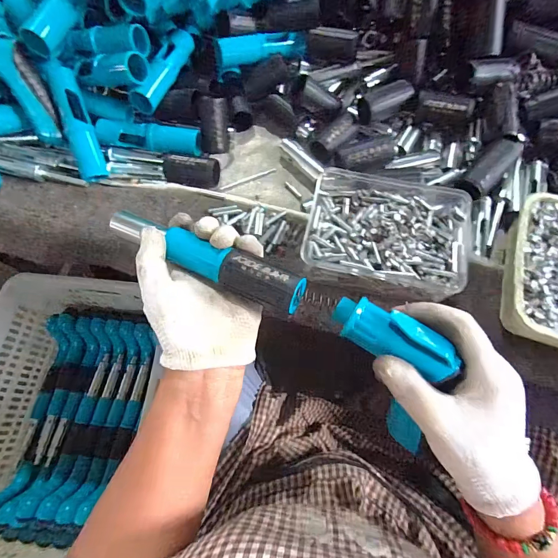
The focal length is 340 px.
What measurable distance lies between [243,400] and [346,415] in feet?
0.691

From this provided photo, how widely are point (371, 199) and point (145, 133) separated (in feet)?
0.867

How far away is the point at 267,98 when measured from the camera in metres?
0.434

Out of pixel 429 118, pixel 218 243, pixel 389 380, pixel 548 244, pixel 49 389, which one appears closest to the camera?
pixel 389 380

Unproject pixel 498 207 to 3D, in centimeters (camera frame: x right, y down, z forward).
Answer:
(24.0, -7.8, 36.7)

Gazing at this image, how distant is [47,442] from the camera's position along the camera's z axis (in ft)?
2.428

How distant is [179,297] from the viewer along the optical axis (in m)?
0.243

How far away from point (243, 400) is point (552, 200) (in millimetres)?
419

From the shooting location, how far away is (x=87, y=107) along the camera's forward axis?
1.239 ft

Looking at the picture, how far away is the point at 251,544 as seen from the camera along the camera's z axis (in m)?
0.223

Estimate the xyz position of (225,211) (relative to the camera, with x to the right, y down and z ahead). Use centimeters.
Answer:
(-5.8, -7.3, 36.4)

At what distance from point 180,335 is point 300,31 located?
0.394 meters

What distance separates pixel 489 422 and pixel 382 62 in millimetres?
427

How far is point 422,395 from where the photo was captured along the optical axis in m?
0.211

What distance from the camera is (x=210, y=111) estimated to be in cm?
38.8

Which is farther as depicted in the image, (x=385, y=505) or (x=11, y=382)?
(x=11, y=382)

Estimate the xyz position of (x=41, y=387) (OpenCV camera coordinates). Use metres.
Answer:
(-0.551, 0.253, 0.780)

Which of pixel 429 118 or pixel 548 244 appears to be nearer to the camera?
pixel 548 244

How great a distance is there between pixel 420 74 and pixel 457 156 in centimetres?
11.0

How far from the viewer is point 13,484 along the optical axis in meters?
0.710

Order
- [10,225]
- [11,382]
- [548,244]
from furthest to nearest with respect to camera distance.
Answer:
1. [11,382]
2. [10,225]
3. [548,244]

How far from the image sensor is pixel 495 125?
1.236 ft
